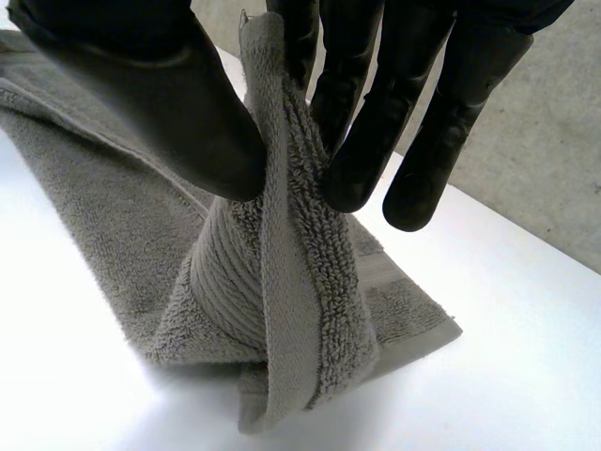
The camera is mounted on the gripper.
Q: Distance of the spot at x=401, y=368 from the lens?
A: About 10.3 inches from the camera.
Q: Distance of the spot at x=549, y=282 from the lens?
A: About 18.5 inches from the camera.
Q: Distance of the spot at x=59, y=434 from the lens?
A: About 6.4 inches from the camera.
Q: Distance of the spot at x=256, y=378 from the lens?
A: About 8.2 inches from the camera.
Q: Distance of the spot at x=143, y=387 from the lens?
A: About 7.5 inches from the camera.
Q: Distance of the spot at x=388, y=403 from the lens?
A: About 9.2 inches from the camera.
